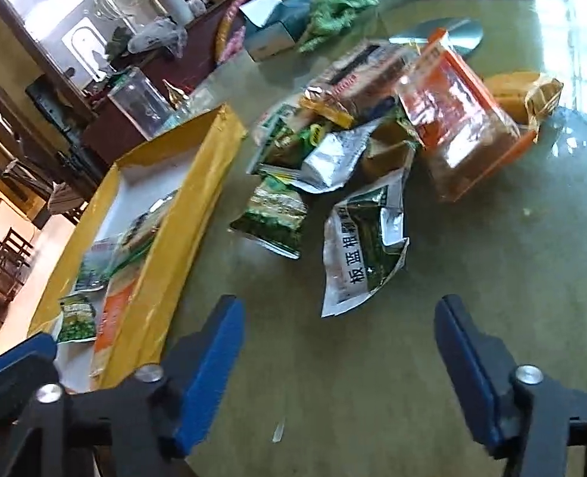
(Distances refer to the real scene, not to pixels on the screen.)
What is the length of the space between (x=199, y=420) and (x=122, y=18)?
5.623ft

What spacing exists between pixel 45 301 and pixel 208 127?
28.6 cm

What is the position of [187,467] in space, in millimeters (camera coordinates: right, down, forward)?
(-80, 163, 216)

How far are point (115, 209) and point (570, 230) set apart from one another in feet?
1.645

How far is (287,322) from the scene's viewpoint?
24.9 centimetres

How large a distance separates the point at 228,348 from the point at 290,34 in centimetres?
50.7

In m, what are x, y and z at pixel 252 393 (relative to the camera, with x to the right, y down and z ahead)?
(-0.029, 0.103, 0.229)

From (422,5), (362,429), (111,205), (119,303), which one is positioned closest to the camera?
(362,429)

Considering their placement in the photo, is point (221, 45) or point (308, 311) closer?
point (308, 311)

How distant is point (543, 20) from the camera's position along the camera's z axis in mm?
254

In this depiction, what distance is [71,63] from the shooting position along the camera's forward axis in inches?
48.05

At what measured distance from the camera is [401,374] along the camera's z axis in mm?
184

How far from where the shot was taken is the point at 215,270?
324 millimetres

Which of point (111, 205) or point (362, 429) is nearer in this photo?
point (362, 429)

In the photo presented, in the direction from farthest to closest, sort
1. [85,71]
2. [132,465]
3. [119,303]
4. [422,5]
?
[85,71]
[422,5]
[119,303]
[132,465]

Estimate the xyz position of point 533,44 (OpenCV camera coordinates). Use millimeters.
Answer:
(212, -173, 243)

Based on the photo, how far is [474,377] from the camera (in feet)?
0.247

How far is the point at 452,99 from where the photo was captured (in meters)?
0.188

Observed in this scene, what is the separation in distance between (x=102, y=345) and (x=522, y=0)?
541 millimetres

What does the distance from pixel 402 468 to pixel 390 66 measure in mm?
267

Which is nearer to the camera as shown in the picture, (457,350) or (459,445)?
(457,350)

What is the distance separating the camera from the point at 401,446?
0.160m

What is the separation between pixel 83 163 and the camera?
50.27 inches
